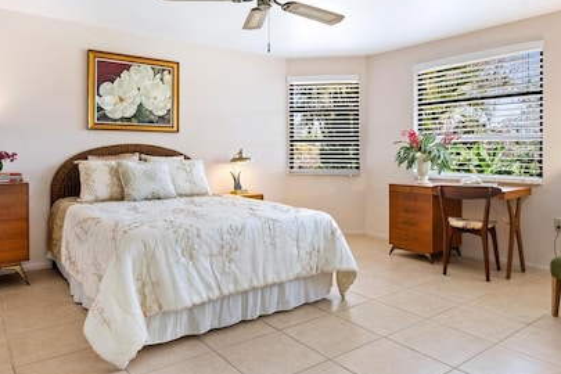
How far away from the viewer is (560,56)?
143 inches

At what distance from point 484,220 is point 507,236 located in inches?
29.8

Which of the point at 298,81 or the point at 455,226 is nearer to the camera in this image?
the point at 455,226

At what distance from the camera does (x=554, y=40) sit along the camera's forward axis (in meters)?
3.66

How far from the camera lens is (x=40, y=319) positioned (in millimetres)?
2887

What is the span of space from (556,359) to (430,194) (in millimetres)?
2048

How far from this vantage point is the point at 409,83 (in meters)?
4.96

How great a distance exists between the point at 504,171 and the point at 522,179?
0.22 meters

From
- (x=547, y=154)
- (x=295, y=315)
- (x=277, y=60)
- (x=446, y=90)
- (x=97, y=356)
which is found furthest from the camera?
(x=277, y=60)

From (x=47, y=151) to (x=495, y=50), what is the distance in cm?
463

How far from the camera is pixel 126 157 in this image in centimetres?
420

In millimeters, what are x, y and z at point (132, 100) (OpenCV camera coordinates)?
(-1614, -956, 4380)

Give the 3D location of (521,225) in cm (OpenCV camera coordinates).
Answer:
(240, 36, 407)

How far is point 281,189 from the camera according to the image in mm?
5678

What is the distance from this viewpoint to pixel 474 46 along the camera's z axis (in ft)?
14.0

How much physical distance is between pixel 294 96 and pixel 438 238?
2671mm

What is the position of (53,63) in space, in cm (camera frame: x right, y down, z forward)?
(-223, -123, 392)

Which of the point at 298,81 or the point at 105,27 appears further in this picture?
the point at 298,81

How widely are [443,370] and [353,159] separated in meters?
3.61

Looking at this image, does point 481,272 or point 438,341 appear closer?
point 438,341

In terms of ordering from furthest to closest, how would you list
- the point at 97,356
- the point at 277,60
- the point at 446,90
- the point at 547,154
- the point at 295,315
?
the point at 277,60, the point at 446,90, the point at 547,154, the point at 295,315, the point at 97,356

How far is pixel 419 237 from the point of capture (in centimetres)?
430

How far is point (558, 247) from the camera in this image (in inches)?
151
